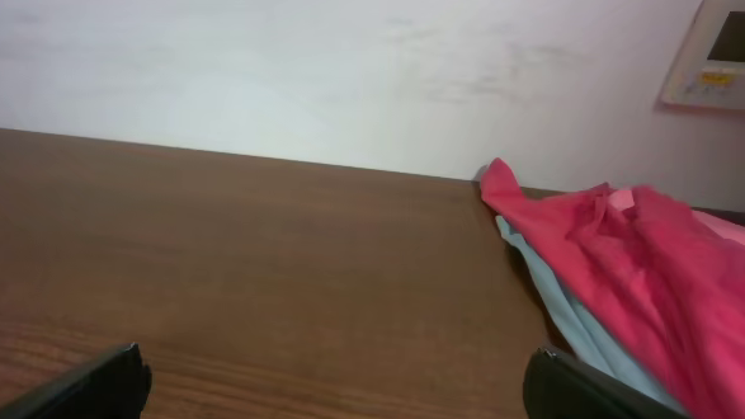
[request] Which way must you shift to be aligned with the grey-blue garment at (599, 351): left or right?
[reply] Right.
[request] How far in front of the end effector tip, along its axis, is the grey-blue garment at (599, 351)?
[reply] Around 177 millimetres.
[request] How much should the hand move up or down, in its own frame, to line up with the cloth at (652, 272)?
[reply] 119 millimetres down.
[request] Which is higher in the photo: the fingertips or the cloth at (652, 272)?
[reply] The cloth at (652, 272).
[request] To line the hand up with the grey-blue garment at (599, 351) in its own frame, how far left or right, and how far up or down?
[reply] 207 millimetres right, 160 millimetres down.
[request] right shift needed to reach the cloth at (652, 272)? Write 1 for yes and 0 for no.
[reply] 1
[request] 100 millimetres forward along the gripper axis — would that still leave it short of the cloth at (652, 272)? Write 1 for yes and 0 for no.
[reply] 1
